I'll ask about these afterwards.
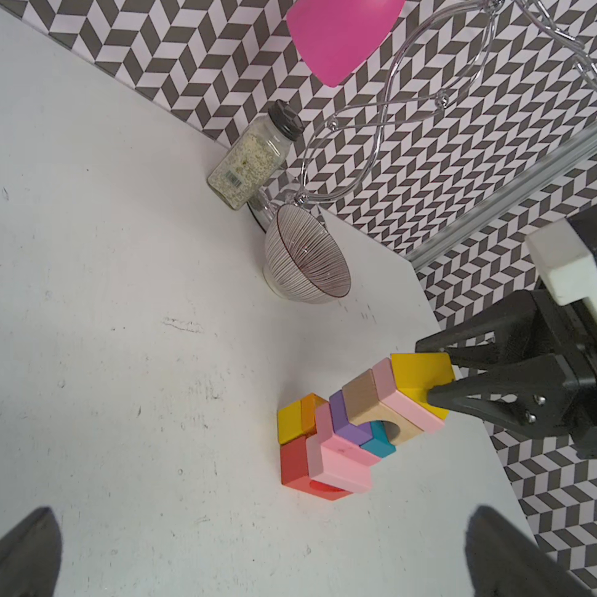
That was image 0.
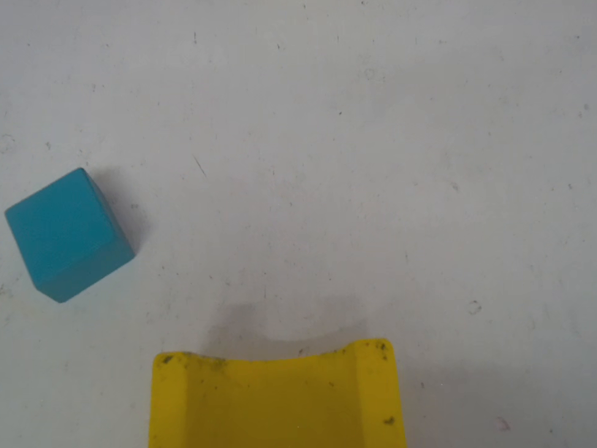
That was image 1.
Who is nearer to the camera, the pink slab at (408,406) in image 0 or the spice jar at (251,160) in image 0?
pink slab
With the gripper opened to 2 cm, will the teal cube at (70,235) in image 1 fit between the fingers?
no
